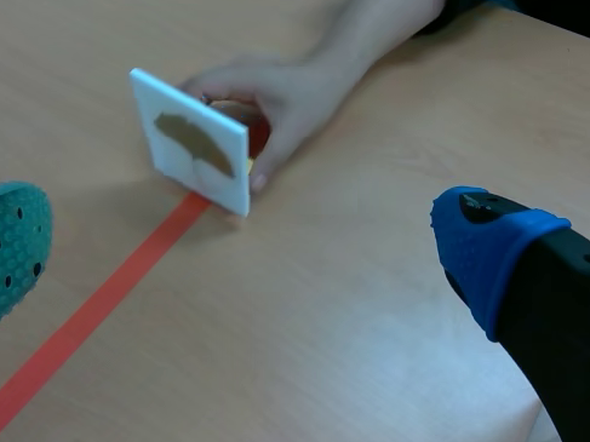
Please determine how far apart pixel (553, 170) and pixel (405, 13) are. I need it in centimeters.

19.6 centimeters

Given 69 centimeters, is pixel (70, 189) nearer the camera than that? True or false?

True

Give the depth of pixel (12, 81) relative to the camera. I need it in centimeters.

44.4 centimeters

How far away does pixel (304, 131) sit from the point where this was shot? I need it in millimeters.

379 millimeters

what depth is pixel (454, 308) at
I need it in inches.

13.8 inches

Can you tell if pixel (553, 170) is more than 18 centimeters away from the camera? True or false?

True

